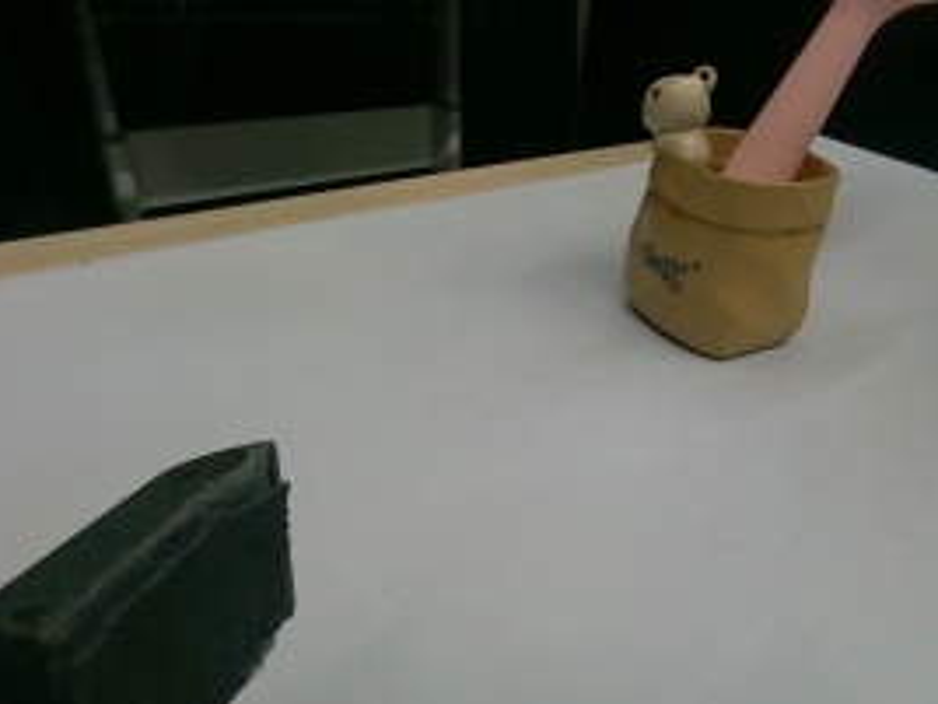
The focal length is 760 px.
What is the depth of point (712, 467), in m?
0.260
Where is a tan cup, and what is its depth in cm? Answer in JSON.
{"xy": [729, 236], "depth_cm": 29.1}
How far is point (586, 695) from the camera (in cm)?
18.1
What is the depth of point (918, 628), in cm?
21.0
